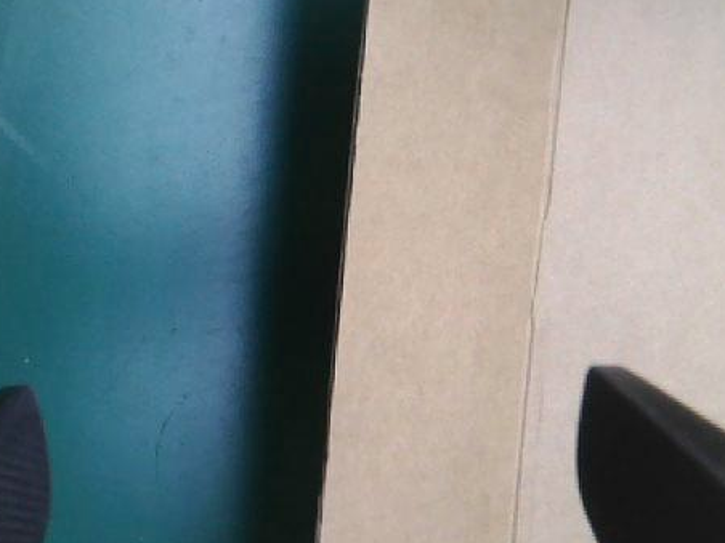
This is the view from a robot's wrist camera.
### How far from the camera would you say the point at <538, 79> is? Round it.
Approximately 28 cm.

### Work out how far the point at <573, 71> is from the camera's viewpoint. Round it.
Approximately 28 cm.

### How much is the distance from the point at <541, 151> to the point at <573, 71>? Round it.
Approximately 3 cm.

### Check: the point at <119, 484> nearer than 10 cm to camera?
Nope.

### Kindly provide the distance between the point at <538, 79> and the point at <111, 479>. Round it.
Approximately 19 cm.

